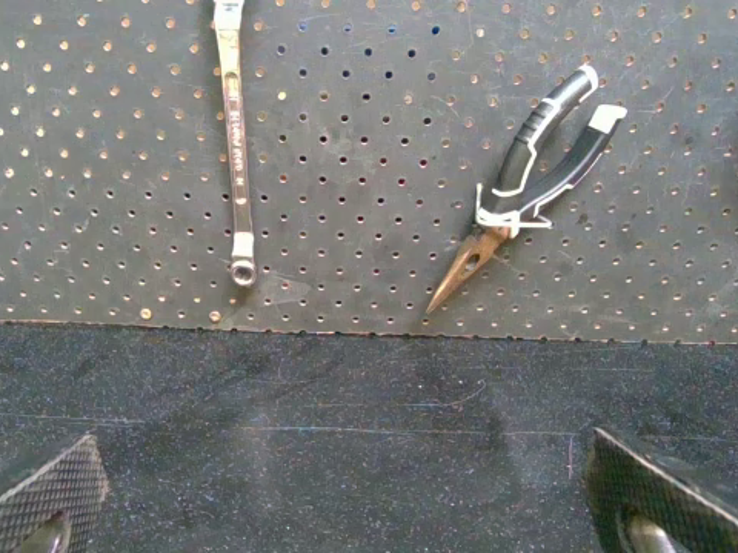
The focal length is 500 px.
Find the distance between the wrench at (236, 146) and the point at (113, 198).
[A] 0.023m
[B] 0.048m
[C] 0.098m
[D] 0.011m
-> [C]
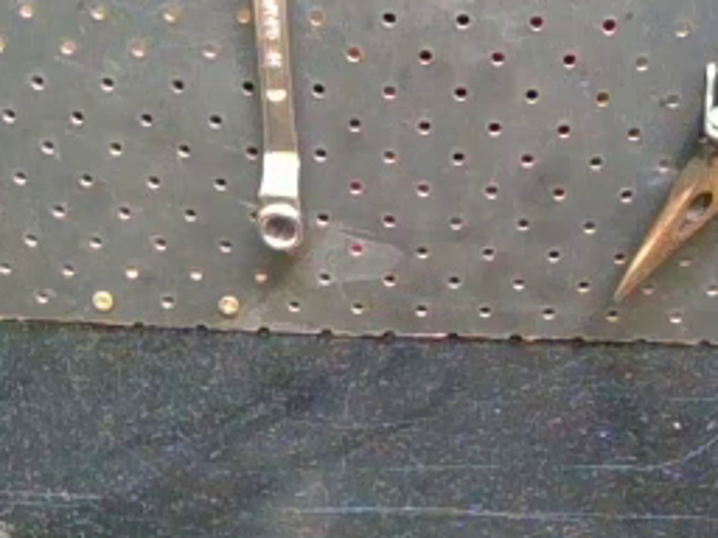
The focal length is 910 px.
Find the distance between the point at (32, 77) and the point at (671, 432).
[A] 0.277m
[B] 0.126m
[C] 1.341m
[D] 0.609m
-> [A]
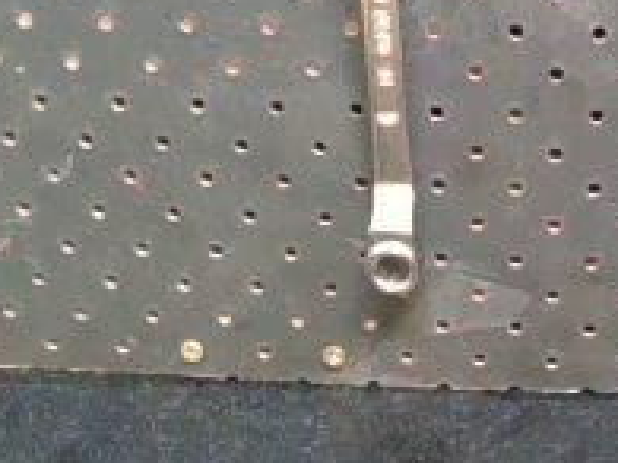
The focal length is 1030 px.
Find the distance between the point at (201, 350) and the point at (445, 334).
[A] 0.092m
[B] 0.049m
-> [A]
